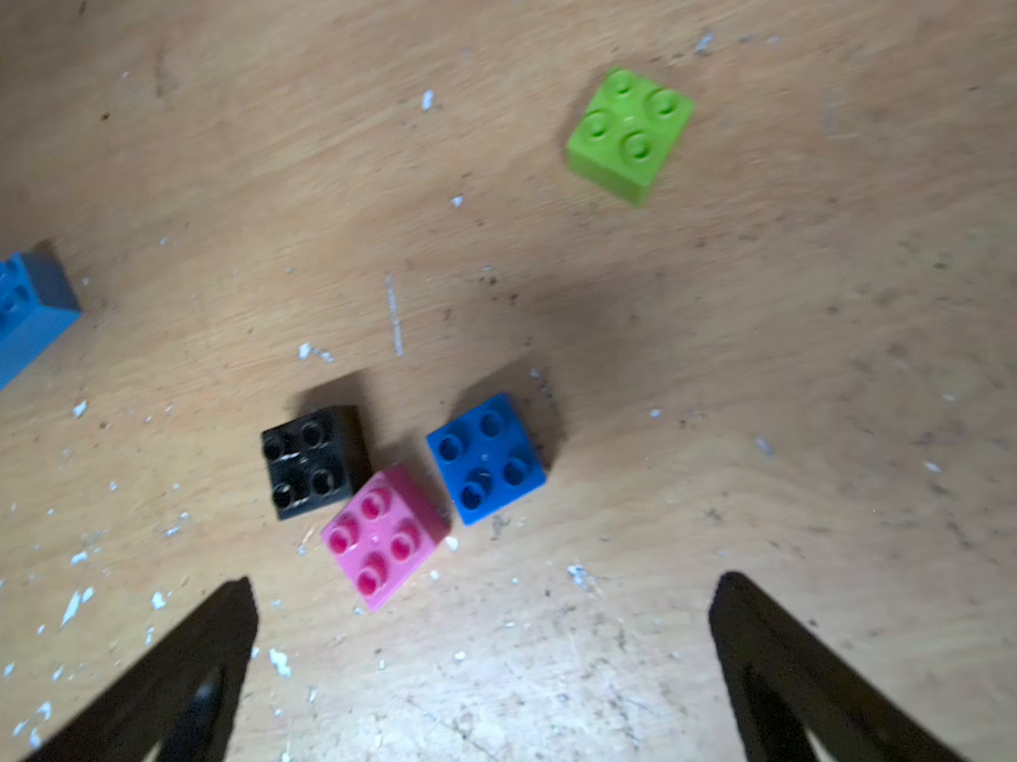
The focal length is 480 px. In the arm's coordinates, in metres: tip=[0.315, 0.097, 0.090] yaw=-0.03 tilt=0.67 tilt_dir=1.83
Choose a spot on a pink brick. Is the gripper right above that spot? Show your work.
Pink brick: pixel (385, 536)
Going straight down, the gripper lands at: (521, 522)
Offset right in the image ≈ -0.045 m
Offset up in the image ≈ -0.003 m
Image right, in the arm's axes = (cos(yaw), sin(yaw)) = (cos(-0.03), sin(-0.03)) = (1.000, -0.030)
Image up, in the arm's axes = (-sin(yaw), cos(yaw)) = (0.030, 1.000)
Move = offset right * image right + offset up * image up = -0.045 * (1.000, -0.030) + (-0.003) * (0.030, 1.000) = (-0.045, -0.002) m
Target = tip + move = (0.315, 0.097) + (-0.045, -0.002) = (0.270, 0.095) m
Length of the move = sqrt((-0.045)^2 + (-0.002)^2) = 0.045 m
Lined up (within 0.02 m)? 0.045 >= 0.02, so no
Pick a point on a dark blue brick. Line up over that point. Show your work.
Dark blue brick: pixel (486, 457)
Going straight down, the gripper lands at: (521, 522)
Offset right in the image ≈ -0.010 m
Offset up in the image ≈ 0.022 m
Image right, in the arm's axes = (cos(yaw), sin(yaw)) = (cos(-0.03), sin(-0.03)) = (1.000, -0.030)
Image up, in the arm's axes = (-sin(yaw), cos(yaw)) = (0.030, 1.000)
Move = offset right * image right + offset up * image up = -0.010 * (1.000, -0.030) + 0.022 * (0.030, 1.000) = (-0.009, 0.022) m
Target = tip + move = (0.315, 0.097) + (-0.009, 0.022) = (0.306, 0.119) m
Length of the move = sqrt((-0.009)^2 + 0.022^2) = 0.024 m
Lined up already (within 0.02 m)? 0.024 >= 0.02, so no
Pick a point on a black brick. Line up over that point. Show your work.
Black brick: pixel (313, 461)
Going straight down, the gripper lands at: (521, 522)
Offset right in the image ≈ -0.074 m
Offset up in the image ≈ 0.019 m
Image right, in the arm's axes = (cos(yaw), sin(yaw)) = (cos(-0.03), sin(-0.03)) = (1.000, -0.030)
Image up, in the arm's axes = (-sin(yaw), cos(yaw)) = (0.030, 1.000)
Move = offset right * image right + offset up * image up = -0.074 * (1.000, -0.030) + 0.019 * (0.030, 1.000) = (-0.073, 0.021) m
Target = tip + move = (0.315, 0.097) + (-0.073, 0.021) = (0.242, 0.118) m
Length of the move = sqrt((-0.073)^2 + 0.021^2) = 0.076 m
Lined up already (within 0.02 m)? 0.076 >= 0.02, so no
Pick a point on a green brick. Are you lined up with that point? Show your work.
Green brick: pixel (631, 136)
Going straight down, the gripper lands at: (521, 522)
Offset right in the image ≈ 0.040 m
Offset up in the image ≈ 0.120 m
Image right, in the arm's axes = (cos(yaw), sin(yaw)) = (cos(-0.03), sin(-0.03)) = (1.000, -0.030)
Image up, in the arm's axes = (-sin(yaw), cos(yaw)) = (0.030, 1.000)
Move = offset right * image right + offset up * image up = 0.040 * (1.000, -0.030) + 0.120 * (0.030, 1.000) = (0.044, 0.119) m
Target = tip + move = (0.315, 0.097) + (0.044, 0.119) = (0.359, 0.216) m
Length of the move = sqrt(0.044^2 + 0.119^2) = 0.127 m
Lined up (within 0.02 m)? 0.127 >= 0.02, so no
